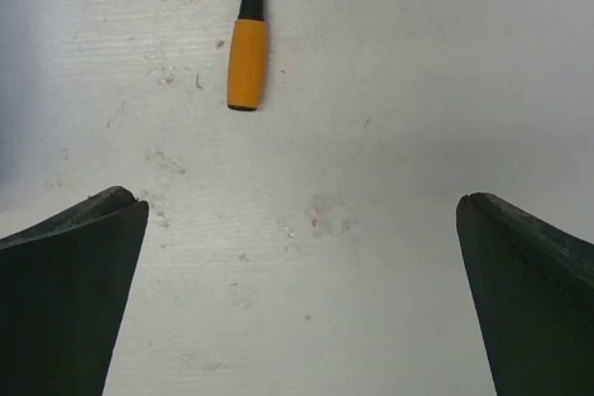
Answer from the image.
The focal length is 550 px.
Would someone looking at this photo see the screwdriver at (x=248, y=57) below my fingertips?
No.

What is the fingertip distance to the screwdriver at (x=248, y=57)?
19.5 centimetres.

